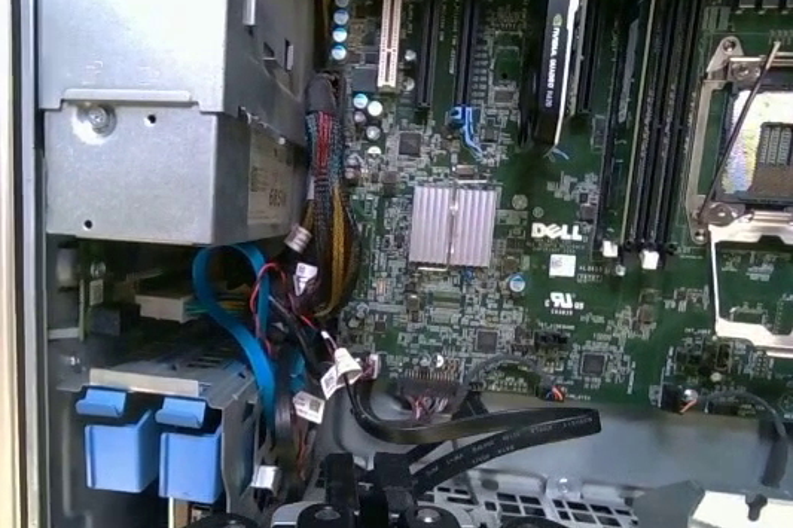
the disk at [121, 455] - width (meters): 0.027
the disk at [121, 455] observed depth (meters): 0.223
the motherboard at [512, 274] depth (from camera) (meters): 0.320
